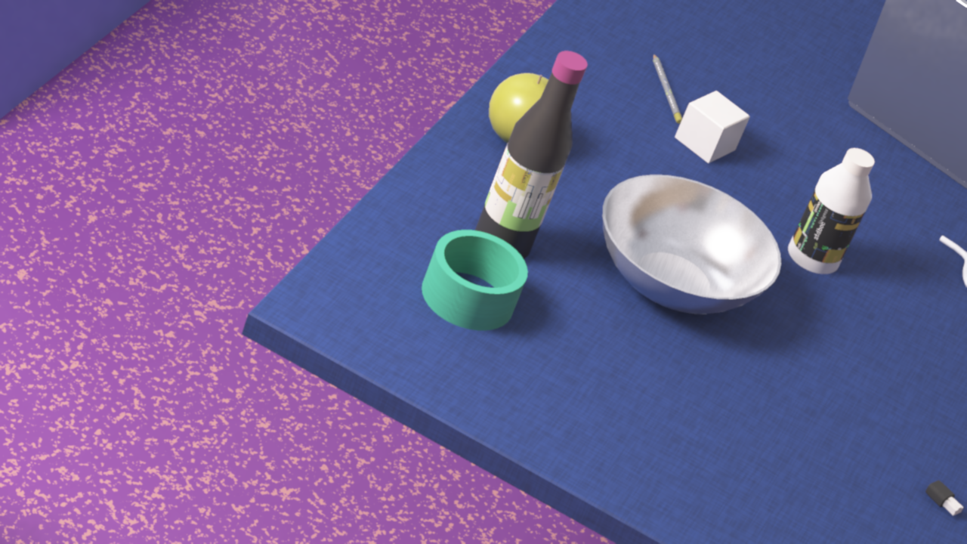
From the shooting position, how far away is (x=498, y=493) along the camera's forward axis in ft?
11.55

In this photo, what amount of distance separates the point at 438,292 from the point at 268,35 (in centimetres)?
147.7

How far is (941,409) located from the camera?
9.365ft

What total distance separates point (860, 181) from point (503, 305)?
43.2 cm

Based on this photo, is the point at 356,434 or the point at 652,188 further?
the point at 356,434

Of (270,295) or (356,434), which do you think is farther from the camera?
(356,434)

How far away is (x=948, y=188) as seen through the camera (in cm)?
316.9

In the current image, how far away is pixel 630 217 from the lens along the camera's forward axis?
2.90m

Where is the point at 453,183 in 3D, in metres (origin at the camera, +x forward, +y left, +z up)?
(2.903, 0.031, 0.091)

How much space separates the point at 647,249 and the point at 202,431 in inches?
30.62

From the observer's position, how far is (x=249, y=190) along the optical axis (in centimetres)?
383.8

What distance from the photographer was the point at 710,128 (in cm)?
304.7

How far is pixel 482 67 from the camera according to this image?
422.9 centimetres

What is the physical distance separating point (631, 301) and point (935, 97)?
0.52 m

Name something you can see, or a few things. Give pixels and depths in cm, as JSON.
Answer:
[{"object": "plug", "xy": [943, 497], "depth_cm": 272.7}, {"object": "bottle", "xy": [534, 160], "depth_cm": 275.2}]

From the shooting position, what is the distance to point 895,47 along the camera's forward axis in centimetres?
315.2

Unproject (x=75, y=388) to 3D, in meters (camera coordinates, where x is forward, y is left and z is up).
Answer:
(3.441, 0.496, -0.142)

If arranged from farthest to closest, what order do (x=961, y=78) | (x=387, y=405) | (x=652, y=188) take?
(x=961, y=78) > (x=652, y=188) > (x=387, y=405)
